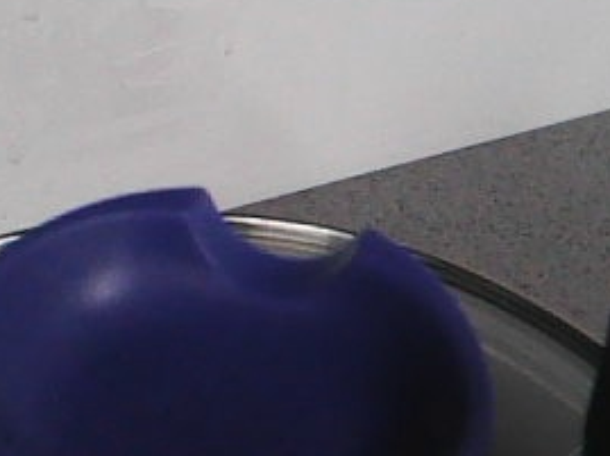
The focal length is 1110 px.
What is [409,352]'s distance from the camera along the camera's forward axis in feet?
0.445

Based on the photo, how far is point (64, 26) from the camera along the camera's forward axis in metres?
0.387

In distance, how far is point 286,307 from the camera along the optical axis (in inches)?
5.69

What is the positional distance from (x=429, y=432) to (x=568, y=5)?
1.366 feet

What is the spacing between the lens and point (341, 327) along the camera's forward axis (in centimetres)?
14.1

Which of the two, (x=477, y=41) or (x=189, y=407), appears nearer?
(x=189, y=407)

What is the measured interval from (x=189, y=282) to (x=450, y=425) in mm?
38

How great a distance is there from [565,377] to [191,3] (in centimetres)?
25.2

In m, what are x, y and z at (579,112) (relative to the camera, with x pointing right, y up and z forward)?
(0.134, 0.057, 0.552)

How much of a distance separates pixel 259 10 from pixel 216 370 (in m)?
0.307

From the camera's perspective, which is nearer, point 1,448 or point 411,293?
point 1,448

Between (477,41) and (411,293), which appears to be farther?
(477,41)

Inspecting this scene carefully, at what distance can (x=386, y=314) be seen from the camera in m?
0.141

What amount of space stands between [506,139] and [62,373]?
1.387 feet

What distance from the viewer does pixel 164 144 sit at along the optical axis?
43.5 cm

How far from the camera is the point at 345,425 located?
13.1 centimetres

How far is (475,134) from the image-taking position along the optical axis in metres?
0.526

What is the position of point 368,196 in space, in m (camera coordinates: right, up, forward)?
(0.027, 0.014, 0.485)

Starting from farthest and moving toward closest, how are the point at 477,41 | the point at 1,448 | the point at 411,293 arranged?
1. the point at 477,41
2. the point at 411,293
3. the point at 1,448

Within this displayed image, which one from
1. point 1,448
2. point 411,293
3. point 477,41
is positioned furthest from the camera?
point 477,41

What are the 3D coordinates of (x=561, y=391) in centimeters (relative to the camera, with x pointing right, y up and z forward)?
(4.3, -2.7, 20.0)

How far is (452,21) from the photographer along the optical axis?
480 millimetres
